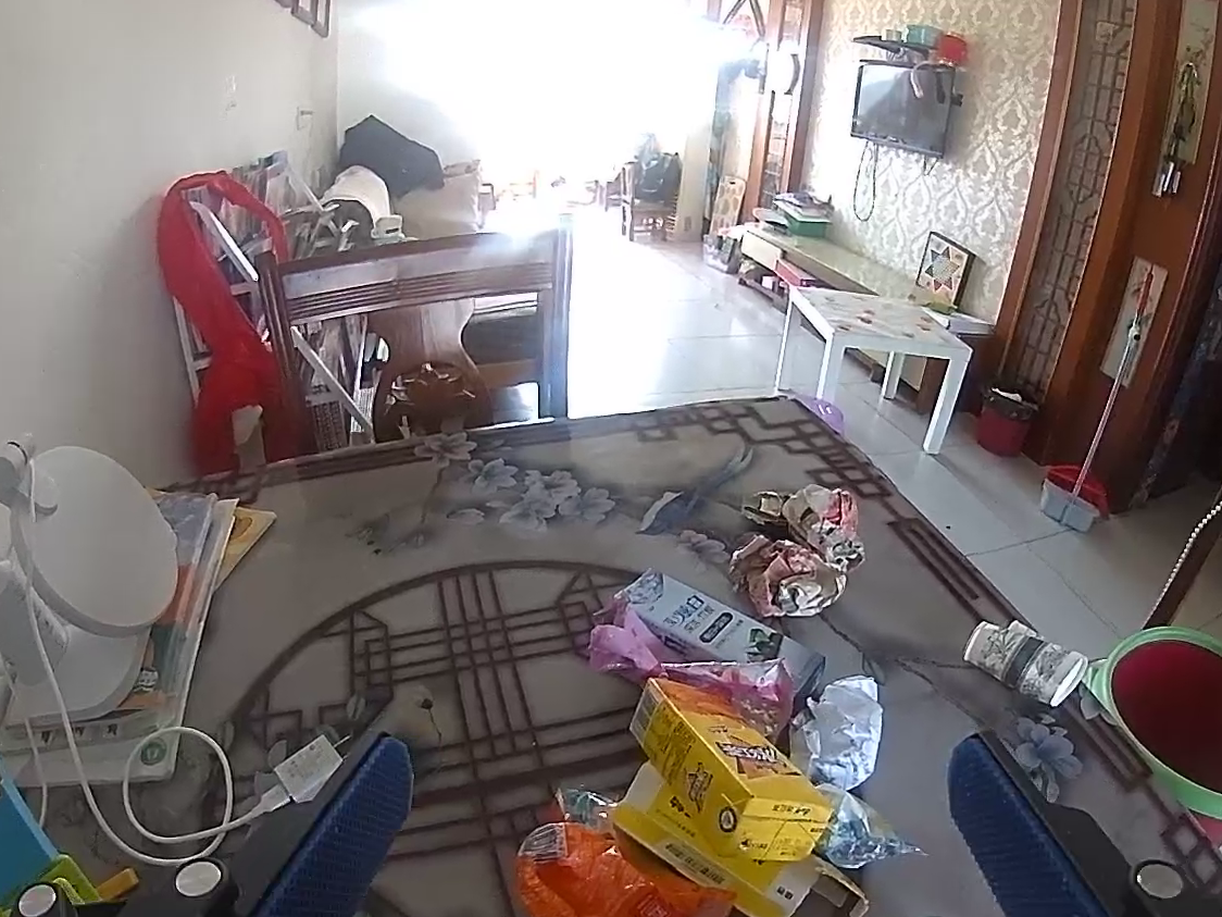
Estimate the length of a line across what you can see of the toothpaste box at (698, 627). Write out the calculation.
Real span ≈ 15.3 cm
Edges: (625, 589), (814, 687)
Span in the image = √((814 − 625)² + (687 − 589)²) = 213 px
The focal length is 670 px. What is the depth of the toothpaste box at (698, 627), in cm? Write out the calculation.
Depth = focal length × real span ÷ span in the image = 670 × 15.3 ÷ 213 = 48.1 cm
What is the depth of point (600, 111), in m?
4.35
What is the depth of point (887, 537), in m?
0.63
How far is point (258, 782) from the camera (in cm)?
35.5
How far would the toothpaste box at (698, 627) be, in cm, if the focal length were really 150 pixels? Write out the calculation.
Depth = focal length × real span ÷ span in the image = 150 × 15.3 ÷ 213 = 10.8 cm
